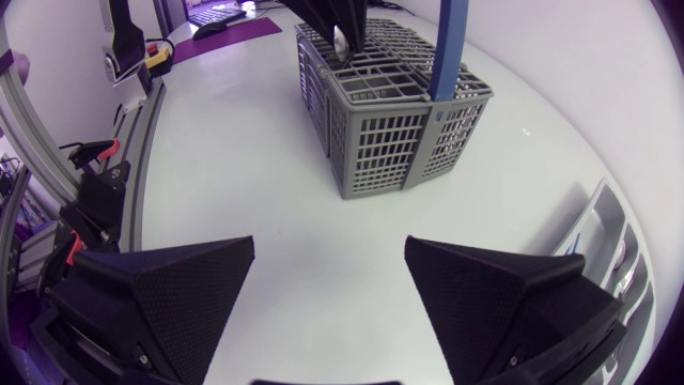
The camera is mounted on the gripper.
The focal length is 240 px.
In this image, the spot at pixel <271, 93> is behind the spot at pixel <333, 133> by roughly 15.6 cm.
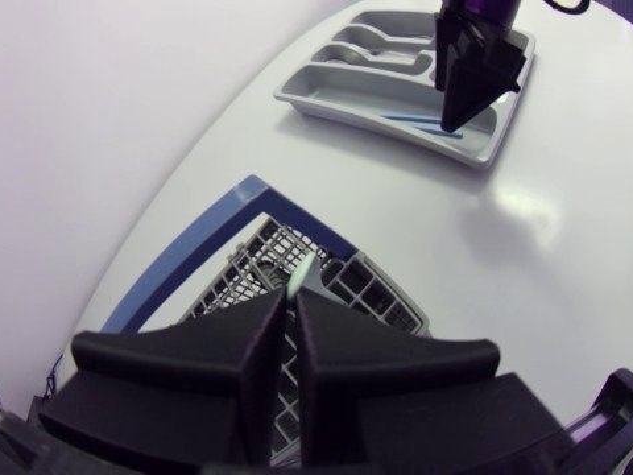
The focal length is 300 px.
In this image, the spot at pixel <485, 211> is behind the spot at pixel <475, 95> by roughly 9.6 cm.
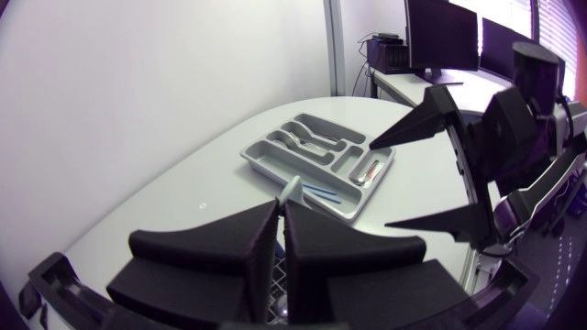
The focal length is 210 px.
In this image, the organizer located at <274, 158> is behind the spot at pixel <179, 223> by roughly 15.0 cm.
